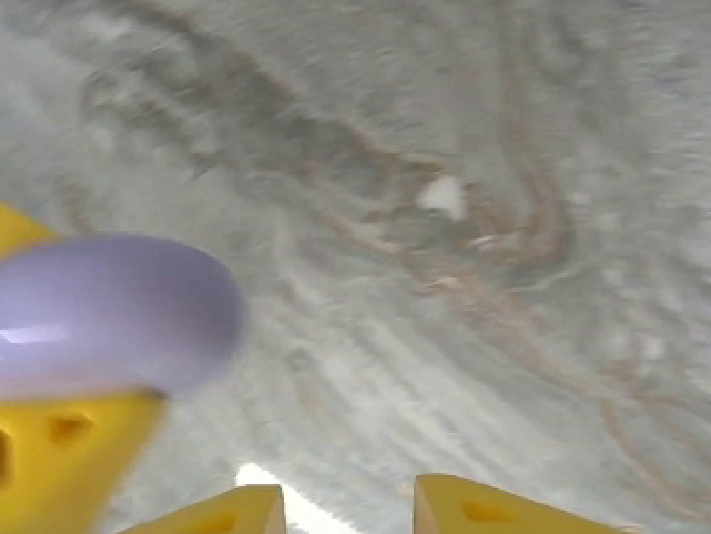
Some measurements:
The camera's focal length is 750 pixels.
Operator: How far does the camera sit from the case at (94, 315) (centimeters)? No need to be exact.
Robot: The camera is 11 centimeters from the case at (94, 315).
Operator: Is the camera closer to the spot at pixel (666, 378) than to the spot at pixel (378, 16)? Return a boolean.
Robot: True
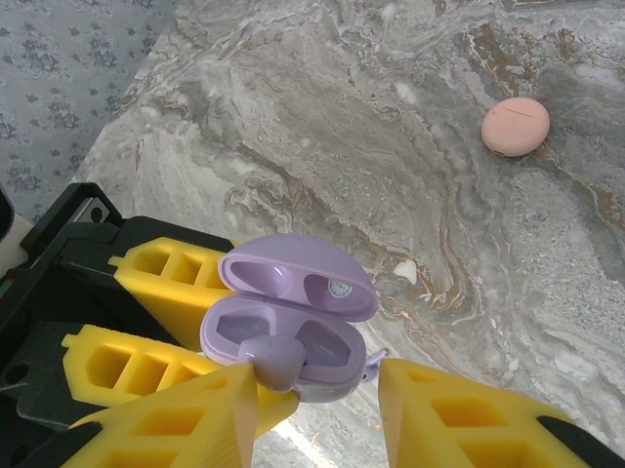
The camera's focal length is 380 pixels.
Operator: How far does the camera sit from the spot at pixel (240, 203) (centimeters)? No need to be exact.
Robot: The camera is 42 centimeters from the spot at pixel (240, 203).
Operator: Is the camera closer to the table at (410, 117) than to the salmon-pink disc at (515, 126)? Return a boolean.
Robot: False
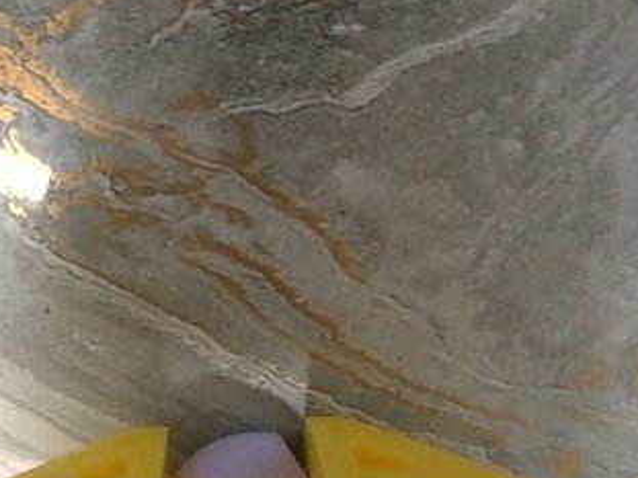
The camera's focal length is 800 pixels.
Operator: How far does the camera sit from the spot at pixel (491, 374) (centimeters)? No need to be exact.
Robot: The camera is 9 centimeters from the spot at pixel (491, 374).
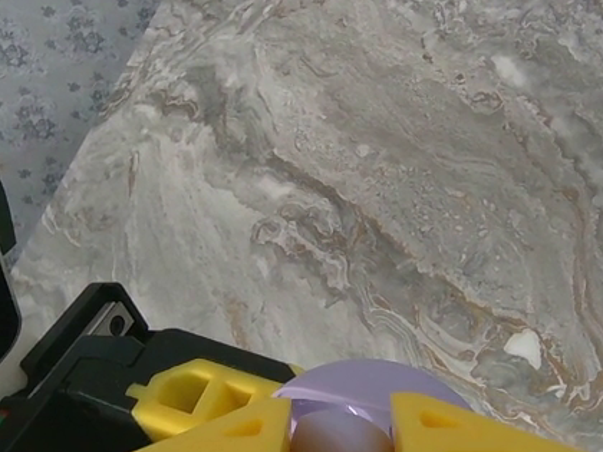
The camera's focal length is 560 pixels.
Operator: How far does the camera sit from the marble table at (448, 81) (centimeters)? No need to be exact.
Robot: The camera is 38 centimeters from the marble table at (448, 81).
